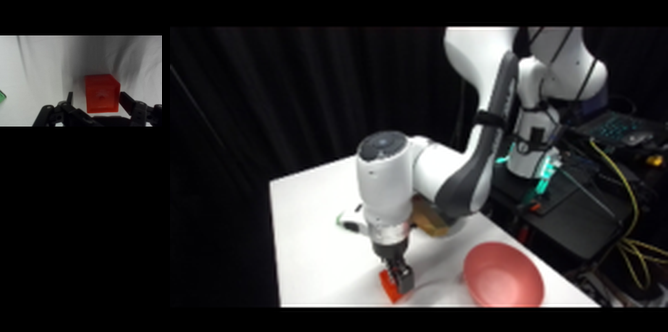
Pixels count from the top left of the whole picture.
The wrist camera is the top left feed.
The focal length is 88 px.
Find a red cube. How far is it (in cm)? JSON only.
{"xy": [102, 93], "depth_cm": 14.8}
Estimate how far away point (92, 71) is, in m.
0.181
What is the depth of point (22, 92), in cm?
20.5
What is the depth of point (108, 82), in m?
0.149
